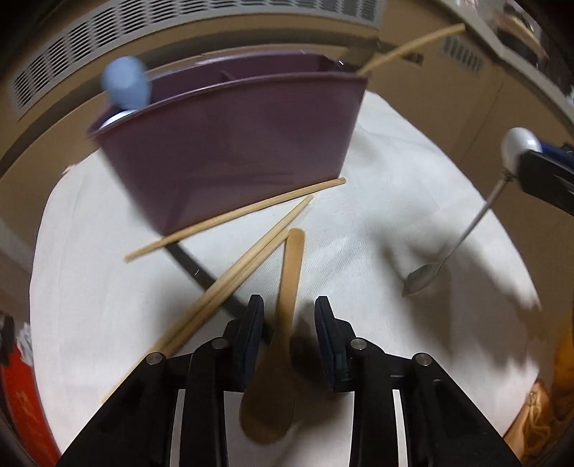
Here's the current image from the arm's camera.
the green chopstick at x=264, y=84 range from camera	Not found.
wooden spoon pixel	x=276, y=359
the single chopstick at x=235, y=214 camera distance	16.2 centimeters.
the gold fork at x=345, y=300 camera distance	Not in view.
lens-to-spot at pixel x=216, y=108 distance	9.2 centimeters.
